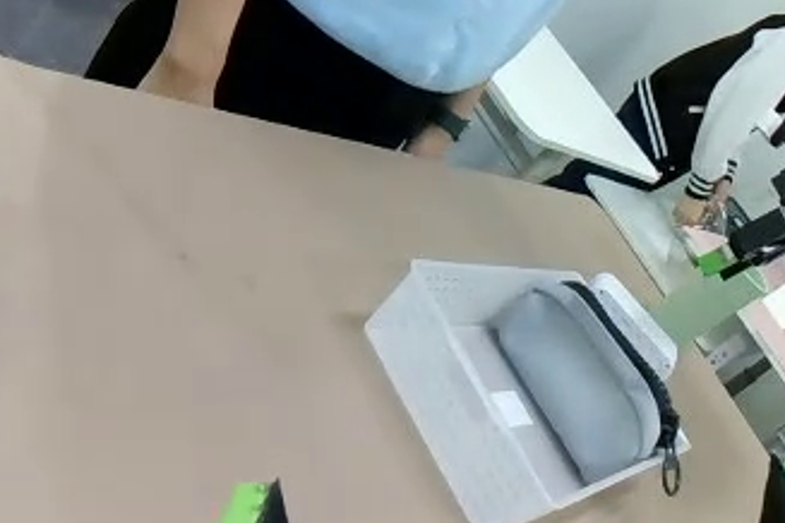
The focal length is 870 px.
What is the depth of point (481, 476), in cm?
60.2
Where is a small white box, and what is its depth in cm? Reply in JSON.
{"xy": [500, 459], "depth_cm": 59.3}
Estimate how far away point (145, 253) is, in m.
0.549
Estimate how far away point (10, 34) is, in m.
1.907
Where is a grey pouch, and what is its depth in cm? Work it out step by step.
Location: (601, 399)
Edge pixels: (533, 291), (640, 459)
Size in pixels = sqrt((640 - 533)^2 + (459 - 291)^2) = 199 px
Real size: about 18.3 cm
Distance from the camera = focal length * real size / size in pixels = 870 * 18.3 / 199 = 80.0 cm
